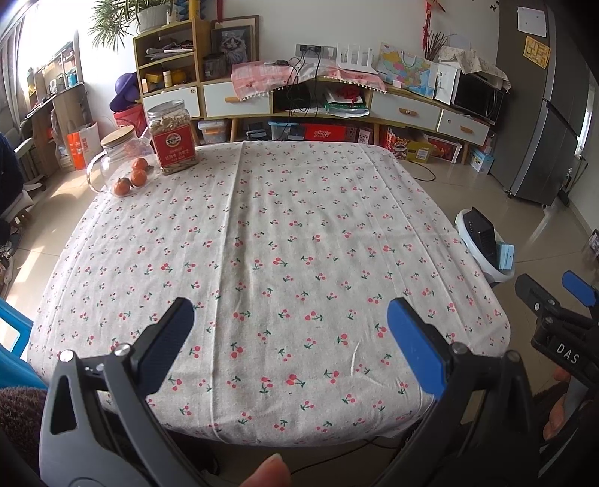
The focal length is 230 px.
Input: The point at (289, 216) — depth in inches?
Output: The point at (289, 216) sits about 14 inches away.
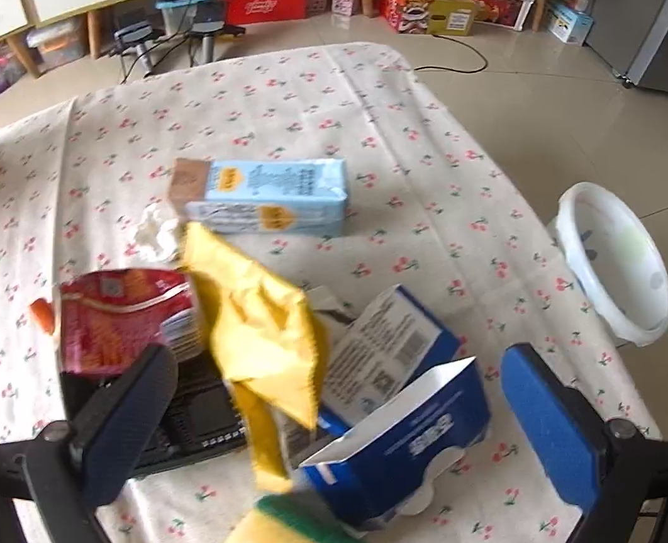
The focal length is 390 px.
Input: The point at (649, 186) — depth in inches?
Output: The point at (649, 186) sits about 33 inches away.
